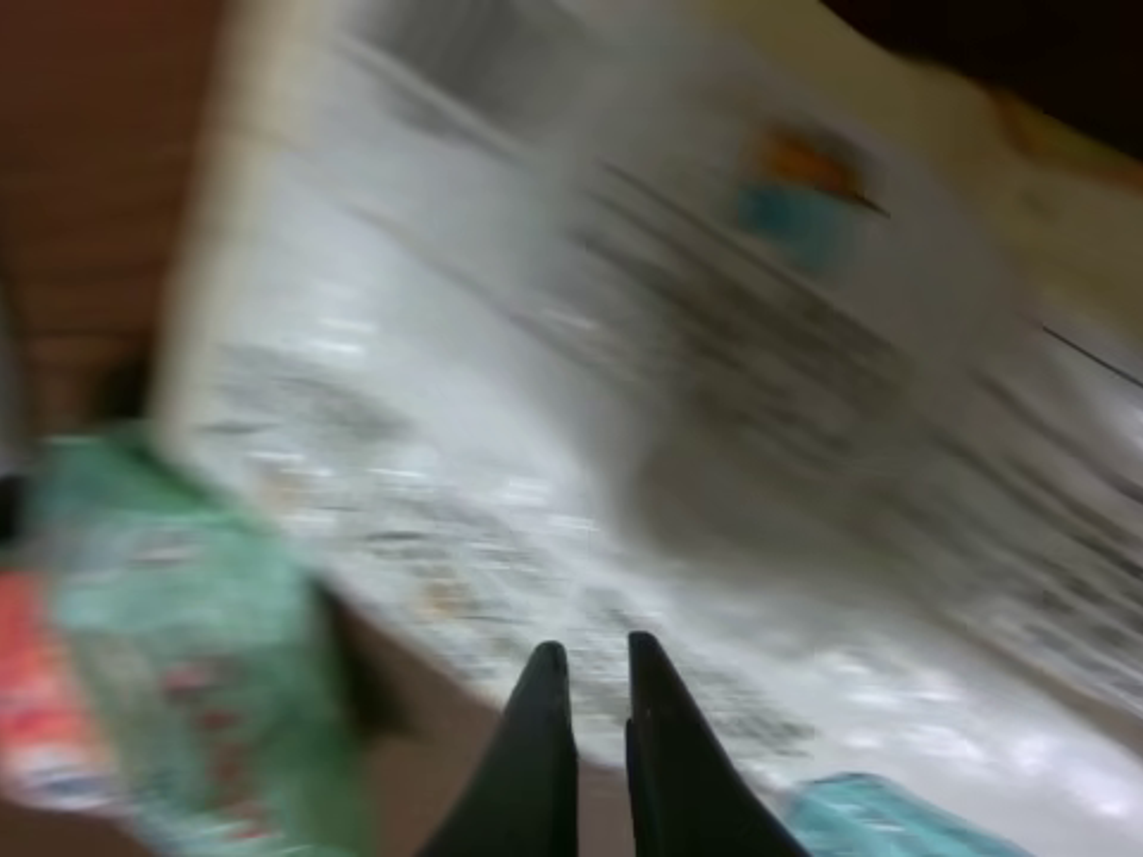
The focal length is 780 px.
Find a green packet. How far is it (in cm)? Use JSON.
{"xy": [182, 598], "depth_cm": 16.5}
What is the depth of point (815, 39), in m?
0.112
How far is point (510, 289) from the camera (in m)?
0.142
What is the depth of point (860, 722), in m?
0.146
